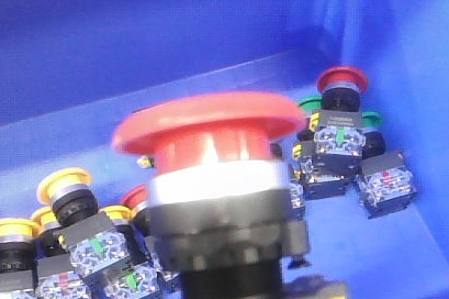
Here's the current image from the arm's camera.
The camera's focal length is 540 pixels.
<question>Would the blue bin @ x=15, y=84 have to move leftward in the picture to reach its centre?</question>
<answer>no</answer>
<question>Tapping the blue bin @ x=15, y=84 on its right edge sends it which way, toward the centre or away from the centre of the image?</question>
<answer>away from the centre</answer>
